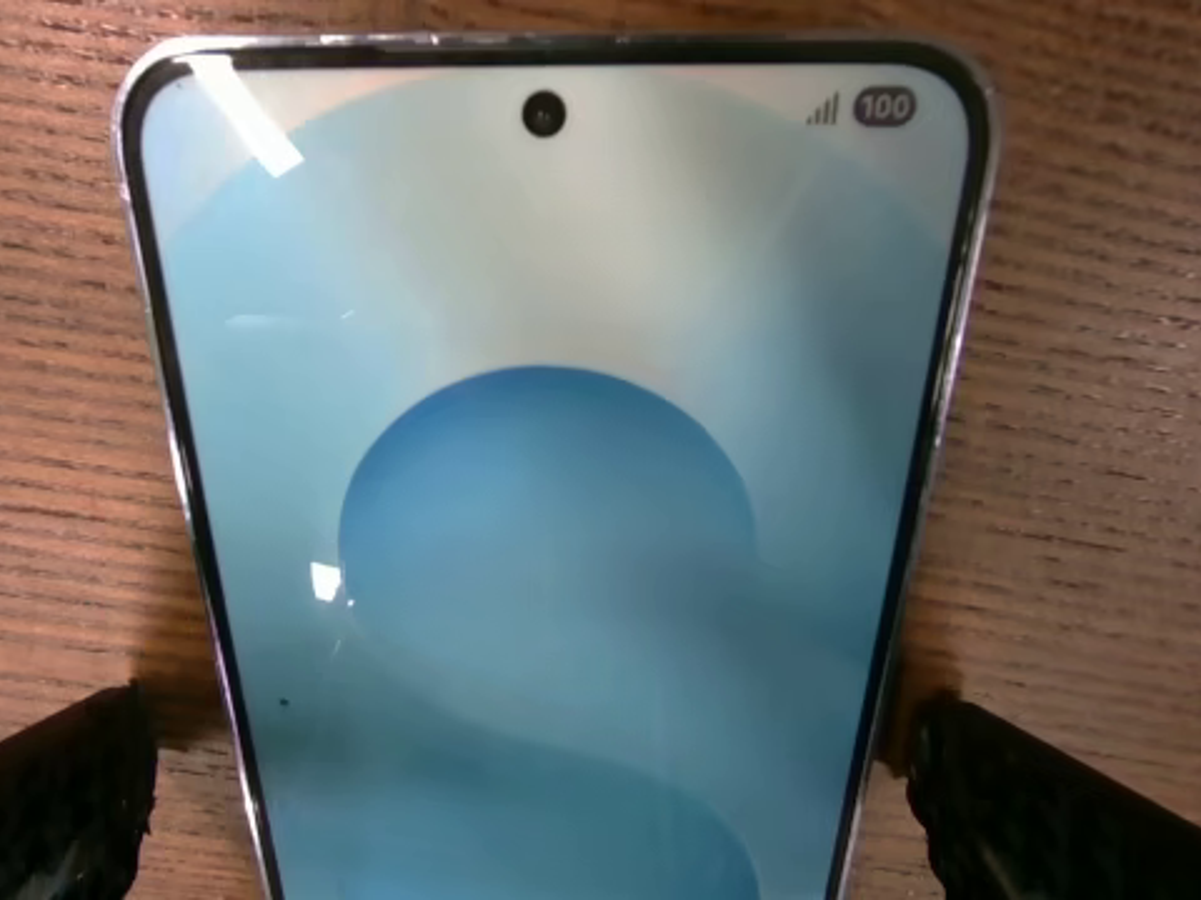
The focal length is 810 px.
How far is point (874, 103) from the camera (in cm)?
6.7
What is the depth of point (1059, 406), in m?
0.08
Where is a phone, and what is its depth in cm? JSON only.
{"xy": [559, 271], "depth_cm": 7.2}
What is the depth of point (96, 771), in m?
0.08
